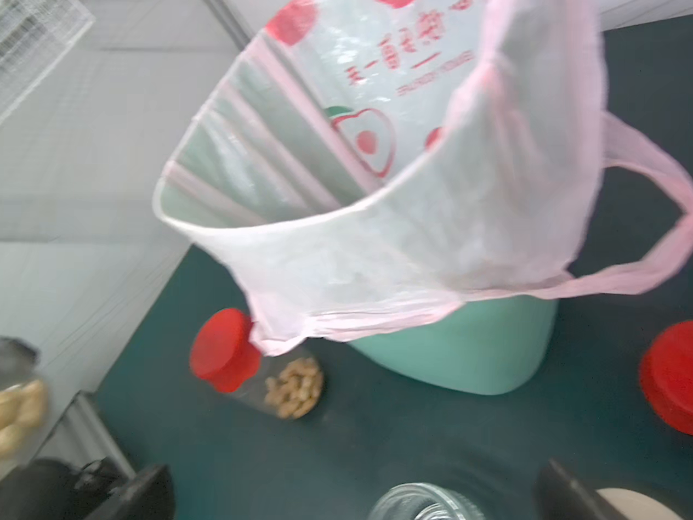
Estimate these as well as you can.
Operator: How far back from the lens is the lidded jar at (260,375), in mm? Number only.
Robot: 346
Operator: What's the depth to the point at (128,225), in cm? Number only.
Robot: 73.8
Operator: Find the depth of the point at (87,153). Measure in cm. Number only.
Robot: 67.8
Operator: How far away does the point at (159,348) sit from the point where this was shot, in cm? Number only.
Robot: 62.4
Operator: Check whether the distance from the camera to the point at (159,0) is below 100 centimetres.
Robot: yes
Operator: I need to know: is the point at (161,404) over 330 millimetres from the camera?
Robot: yes
